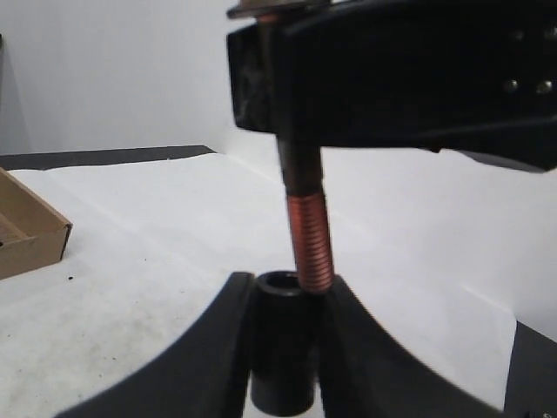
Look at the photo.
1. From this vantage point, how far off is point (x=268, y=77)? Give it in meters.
0.09 m
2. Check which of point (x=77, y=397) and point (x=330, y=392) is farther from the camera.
Point (x=77, y=397)
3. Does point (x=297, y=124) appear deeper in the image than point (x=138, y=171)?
No
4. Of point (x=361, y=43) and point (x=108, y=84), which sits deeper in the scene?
Point (x=108, y=84)
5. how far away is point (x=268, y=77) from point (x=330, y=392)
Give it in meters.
0.07 m
